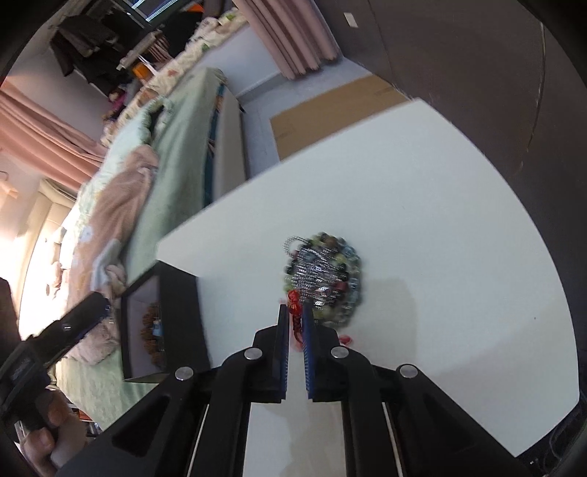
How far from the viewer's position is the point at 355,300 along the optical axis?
161mm

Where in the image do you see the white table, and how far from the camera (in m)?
(440, 220), 0.151 m

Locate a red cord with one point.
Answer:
[294, 308]

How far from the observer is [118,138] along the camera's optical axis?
0.673 metres

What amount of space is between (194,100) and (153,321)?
0.873 m

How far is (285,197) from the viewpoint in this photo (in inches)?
9.26

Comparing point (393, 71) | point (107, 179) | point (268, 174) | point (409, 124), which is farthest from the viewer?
point (393, 71)

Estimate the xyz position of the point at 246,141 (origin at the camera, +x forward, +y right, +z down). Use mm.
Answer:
(1178, -274, -638)

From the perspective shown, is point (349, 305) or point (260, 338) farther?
point (349, 305)

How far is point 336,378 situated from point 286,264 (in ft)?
0.459

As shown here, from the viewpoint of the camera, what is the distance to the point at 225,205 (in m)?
0.278

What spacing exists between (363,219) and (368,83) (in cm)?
120.8

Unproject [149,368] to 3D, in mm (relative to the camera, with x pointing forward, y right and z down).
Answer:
(208, -178, 144)

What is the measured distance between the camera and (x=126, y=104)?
1.350 meters

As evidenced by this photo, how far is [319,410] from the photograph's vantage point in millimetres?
141

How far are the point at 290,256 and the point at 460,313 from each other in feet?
0.496

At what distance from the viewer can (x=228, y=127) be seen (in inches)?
35.84

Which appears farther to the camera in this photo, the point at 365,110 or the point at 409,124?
the point at 365,110

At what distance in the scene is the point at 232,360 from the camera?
74 millimetres
